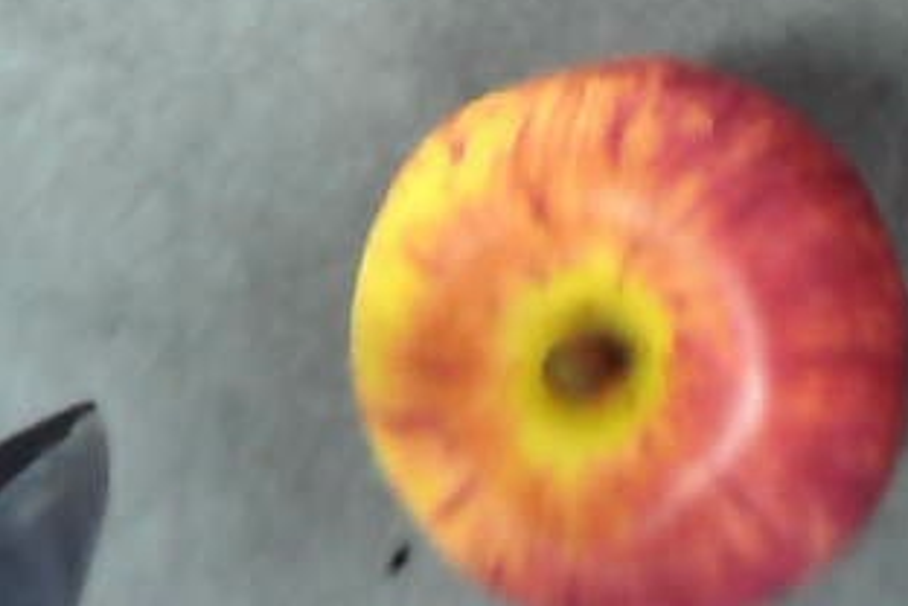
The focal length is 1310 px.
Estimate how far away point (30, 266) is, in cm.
23.0
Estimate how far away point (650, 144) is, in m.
0.146
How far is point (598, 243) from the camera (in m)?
0.145
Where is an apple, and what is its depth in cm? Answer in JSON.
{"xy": [632, 336], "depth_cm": 14.6}
